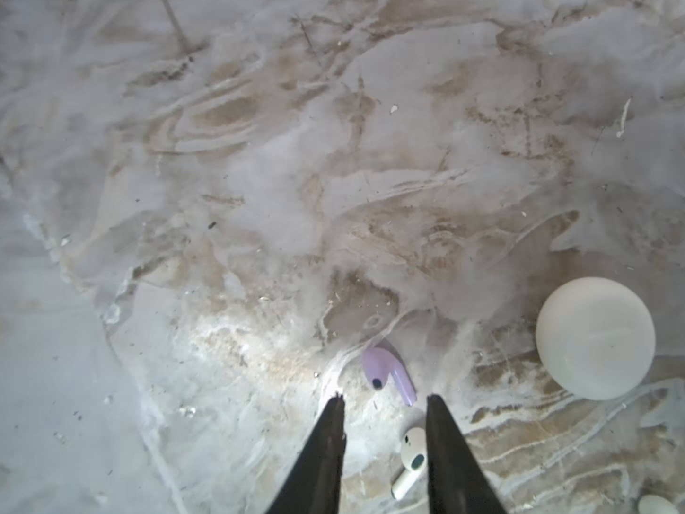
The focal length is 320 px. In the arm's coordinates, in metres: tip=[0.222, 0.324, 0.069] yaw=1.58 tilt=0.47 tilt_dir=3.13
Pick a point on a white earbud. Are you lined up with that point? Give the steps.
White earbud: pixel (416, 439)
Spot straight below the gripper: (380, 350)
Error right in the picture ~ 0.017 m
Error up in the picture ~ -0.038 m
Picture right, in the arm's axes = (cos(yaw), sin(yaw)) = (cos(1.58), sin(1.58)) = (-0.009, 1.000)
Picture up, in the arm's axes = (-sin(yaw), cos(yaw)) = (-1.000, -0.009)
Move = error right * picture right + error up * picture up = 0.017 * (-0.009, 1.000) + (-0.038) * (-1.000, -0.009) = (0.038, 0.017) m
Target = tip + move = (0.222, 0.324) + (0.038, 0.017) = (0.260, 0.341) m
Distance to move = sqrt(0.038**2 + 0.017**2) = 0.042 m
Lined up (within 0.02 m)? 0.042 >= 0.02, so no
